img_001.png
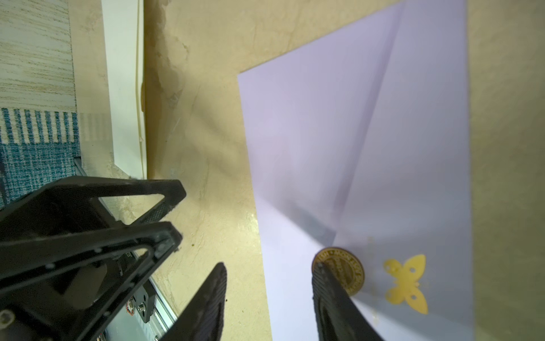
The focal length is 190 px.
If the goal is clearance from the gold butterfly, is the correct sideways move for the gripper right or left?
left
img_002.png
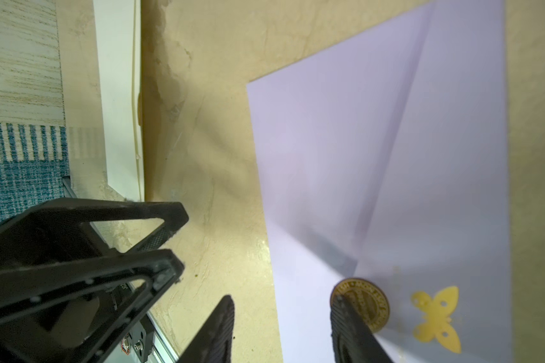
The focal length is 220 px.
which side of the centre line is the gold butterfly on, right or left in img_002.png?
right
